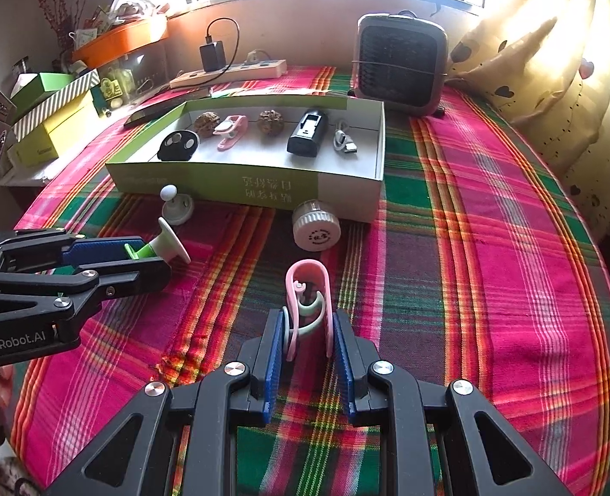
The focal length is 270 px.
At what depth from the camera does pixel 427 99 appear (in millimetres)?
258

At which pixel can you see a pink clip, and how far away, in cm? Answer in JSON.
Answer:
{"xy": [306, 302], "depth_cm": 13.1}

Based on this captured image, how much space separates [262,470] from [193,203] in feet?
0.566

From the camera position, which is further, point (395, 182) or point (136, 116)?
point (136, 116)

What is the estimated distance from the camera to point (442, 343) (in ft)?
0.387

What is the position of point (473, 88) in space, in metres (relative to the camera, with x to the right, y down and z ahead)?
(0.356, -0.338, 0.400)

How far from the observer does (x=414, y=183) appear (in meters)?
0.199

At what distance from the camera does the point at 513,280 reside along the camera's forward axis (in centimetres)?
13.7

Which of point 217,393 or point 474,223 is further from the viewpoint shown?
point 474,223

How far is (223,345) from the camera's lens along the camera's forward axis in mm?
124

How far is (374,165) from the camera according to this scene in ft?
0.691

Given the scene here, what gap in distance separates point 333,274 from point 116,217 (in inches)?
7.71

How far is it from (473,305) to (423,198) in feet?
0.303

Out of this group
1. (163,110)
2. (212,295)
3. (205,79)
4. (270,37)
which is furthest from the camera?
(270,37)

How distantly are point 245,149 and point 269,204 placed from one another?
0.315 feet

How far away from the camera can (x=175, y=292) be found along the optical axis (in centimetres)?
14.4

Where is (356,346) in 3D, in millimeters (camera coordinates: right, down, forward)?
(19, 35, 90)

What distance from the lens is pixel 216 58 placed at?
42.0 centimetres
